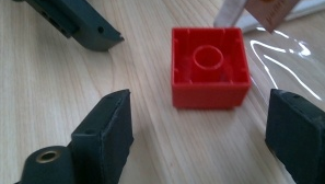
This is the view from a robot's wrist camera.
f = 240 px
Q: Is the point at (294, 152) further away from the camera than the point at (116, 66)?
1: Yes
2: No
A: 2
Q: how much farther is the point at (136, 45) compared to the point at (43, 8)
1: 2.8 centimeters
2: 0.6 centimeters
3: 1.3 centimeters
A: 1
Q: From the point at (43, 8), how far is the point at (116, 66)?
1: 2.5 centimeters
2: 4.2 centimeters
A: 2
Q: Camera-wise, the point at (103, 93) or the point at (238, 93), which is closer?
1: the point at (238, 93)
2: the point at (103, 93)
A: 1
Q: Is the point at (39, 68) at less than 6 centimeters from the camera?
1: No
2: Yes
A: 1
